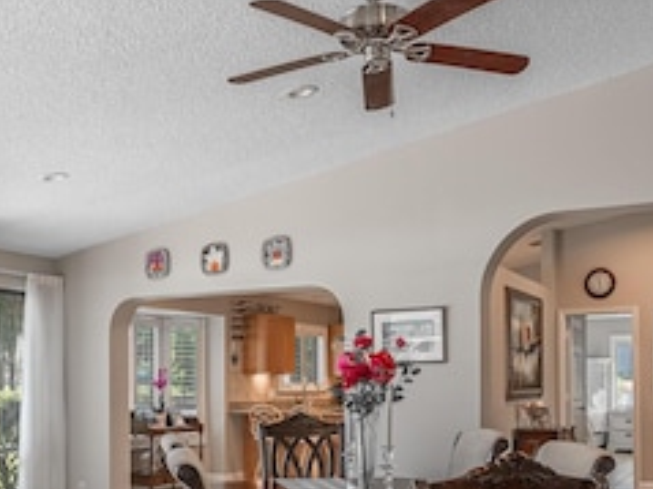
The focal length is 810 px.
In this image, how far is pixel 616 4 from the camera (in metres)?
4.11

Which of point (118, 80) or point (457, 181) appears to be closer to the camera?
point (118, 80)

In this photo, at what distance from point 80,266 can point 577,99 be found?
4.53 m

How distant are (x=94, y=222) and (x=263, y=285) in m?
1.43

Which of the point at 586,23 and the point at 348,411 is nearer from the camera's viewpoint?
the point at 348,411

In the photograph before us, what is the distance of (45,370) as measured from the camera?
7.19 metres

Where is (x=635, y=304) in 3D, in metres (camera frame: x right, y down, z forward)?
(3.31, 0.66, 8.55)

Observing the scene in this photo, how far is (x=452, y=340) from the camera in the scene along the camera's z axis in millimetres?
5429

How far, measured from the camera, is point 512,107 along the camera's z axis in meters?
5.37

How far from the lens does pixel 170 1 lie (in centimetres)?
334

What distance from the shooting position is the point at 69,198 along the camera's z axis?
576 cm

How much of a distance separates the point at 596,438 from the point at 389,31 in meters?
8.44

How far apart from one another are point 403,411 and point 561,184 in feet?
6.03

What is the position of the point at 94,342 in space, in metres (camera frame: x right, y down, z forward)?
(-2.07, 0.91, 7.29)

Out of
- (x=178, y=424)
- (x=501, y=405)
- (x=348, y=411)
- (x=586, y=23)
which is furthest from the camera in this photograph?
(x=178, y=424)

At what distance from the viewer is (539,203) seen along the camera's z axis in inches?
206

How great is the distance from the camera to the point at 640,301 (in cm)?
853

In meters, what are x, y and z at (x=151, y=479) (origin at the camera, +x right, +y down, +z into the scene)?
(-1.88, 2.54, 8.49)

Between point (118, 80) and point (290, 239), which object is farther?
point (290, 239)

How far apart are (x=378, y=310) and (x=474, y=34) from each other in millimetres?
2158

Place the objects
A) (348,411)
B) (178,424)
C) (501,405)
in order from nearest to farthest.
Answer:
(348,411) → (501,405) → (178,424)

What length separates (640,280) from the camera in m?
8.57

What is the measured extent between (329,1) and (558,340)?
20.9 feet
